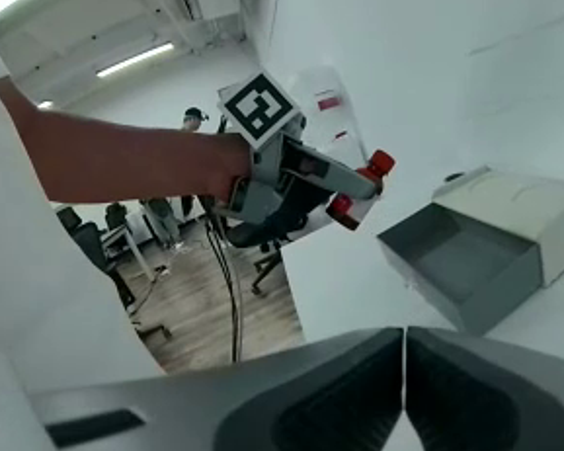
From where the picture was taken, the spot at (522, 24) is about 12.6 in away.
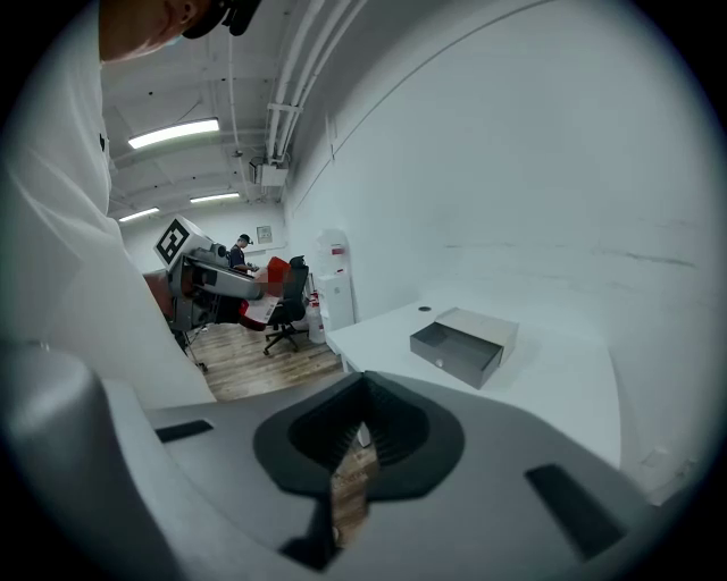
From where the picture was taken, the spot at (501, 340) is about 12.7 in away.
